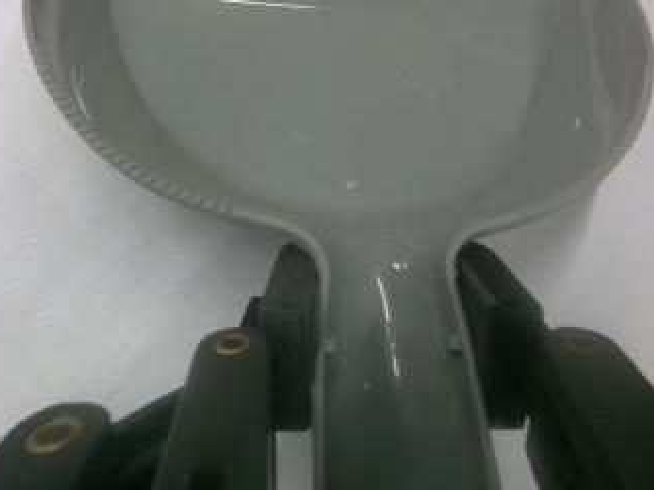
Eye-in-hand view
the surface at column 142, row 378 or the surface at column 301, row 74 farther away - The surface at column 301, row 74
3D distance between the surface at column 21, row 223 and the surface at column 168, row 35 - 8.2 centimetres
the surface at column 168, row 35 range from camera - 16.0 centimetres
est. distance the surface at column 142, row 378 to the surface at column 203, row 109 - 8.5 centimetres
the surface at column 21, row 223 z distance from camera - 12.9 centimetres
